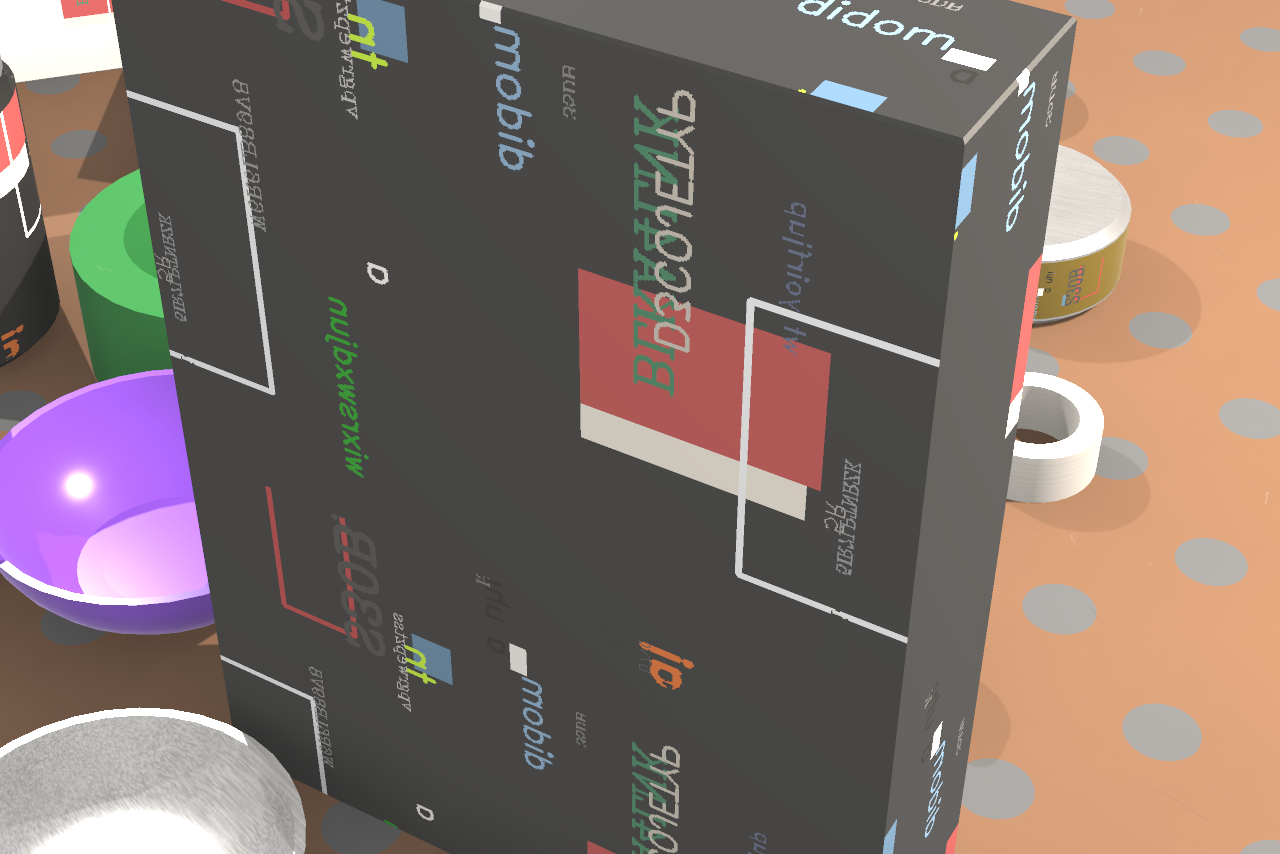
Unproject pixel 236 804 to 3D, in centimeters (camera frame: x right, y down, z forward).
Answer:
(-11.3, 10.6, 59.5)

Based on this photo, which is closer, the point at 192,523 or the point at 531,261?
the point at 531,261

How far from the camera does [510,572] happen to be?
0.509 metres

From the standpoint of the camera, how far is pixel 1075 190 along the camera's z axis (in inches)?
31.52

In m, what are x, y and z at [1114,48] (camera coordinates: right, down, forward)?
(0.215, -0.171, 0.960)

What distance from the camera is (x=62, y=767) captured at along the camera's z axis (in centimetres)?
60.1

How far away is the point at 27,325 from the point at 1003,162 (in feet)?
1.524

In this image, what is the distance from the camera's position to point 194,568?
2.229ft

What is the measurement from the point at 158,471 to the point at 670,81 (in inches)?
14.09

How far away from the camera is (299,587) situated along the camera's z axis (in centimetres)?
55.9

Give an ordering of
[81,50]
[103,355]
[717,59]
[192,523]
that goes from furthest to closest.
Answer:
[81,50] > [103,355] > [192,523] > [717,59]

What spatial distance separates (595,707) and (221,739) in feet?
0.443

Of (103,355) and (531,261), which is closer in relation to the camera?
(531,261)

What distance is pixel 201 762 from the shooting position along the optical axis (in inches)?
23.73

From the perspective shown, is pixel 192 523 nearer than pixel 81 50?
Yes

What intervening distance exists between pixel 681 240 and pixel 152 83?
13.7 cm

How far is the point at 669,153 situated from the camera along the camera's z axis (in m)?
0.412

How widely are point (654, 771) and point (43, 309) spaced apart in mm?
355

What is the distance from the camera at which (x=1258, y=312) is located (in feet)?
2.623

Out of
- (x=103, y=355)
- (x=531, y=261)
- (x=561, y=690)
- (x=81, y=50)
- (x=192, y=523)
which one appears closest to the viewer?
(x=531, y=261)

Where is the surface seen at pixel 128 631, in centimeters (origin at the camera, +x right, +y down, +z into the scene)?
(-15.3, 6.1, 63.6)

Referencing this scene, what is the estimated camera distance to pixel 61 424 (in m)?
0.694

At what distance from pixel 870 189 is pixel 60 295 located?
489mm
